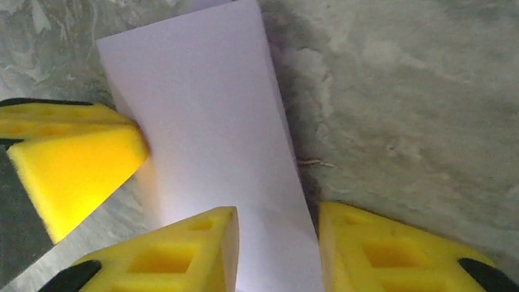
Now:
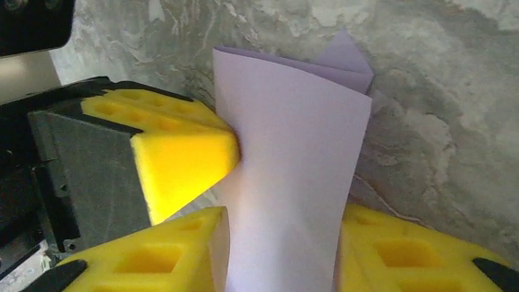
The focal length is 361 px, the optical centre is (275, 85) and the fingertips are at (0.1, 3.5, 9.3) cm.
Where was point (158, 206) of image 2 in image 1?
[58, 220]
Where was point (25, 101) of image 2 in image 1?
out of view
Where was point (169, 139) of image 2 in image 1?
[56, 142]
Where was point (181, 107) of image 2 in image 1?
[77, 112]
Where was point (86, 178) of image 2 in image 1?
out of view
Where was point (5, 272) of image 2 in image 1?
out of view
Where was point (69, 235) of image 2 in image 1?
out of view
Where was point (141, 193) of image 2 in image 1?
[33, 210]
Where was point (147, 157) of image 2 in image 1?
[32, 167]
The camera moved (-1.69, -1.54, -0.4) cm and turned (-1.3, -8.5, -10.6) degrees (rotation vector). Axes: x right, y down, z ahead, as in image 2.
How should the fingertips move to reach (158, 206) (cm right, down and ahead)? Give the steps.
Match in image 1: (58, 220)
Lens distortion: small
With the camera's turn undone = (58, 220) rotated by (1.3, 8.5, 10.6) degrees = (108, 167)
Disparity in x = 108 - 158 = -50 px
Pixels from centre = 108 - 275 = -167 px
Depth = (focal length × move right - pixels from centre × move ahead) / disparity = (361 × (-1.69) - (-167) × (-0.4)) / (-50) = (-610.09 - 66.8) / (-50) = -676.89 / (-50) = 13.5 cm
Right of the camera = (x - centre x) × depth / focal length = (158 - 275) × 13.5 / 361 = -4.4 cm
Down from the camera = (y - centre y) × depth / focal length = (206 - 85) × 13.5 / 361 = 4.5 cm
From the fingertips = (right, down, depth) - fingertips = (-4.4, 4.5, 13.5) - (0.1, 3.5, 9.3) = (-4.5, 1.0, 4.2) cm
Between the fingers? no
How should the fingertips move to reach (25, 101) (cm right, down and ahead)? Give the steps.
Match in image 1: out of view, so can't triangulate
Depth by eye ≈ 13.8 cm
Right of the camera = (x - centre x) × depth / focal length = (25 - 275) × 13.8 / 361 = -9.6 cm
Down from the camera = (y - centre y) × depth / focal length = (101 - 85) × 13.8 / 361 = 0.6 cm
From the fingertips = (right, down, depth) - fingertips = (-9.6, 0.6, 13.8) - (0.1, 3.5, 9.3) = (-9.7, -2.9, 4.5) cm
Between the fingers? no
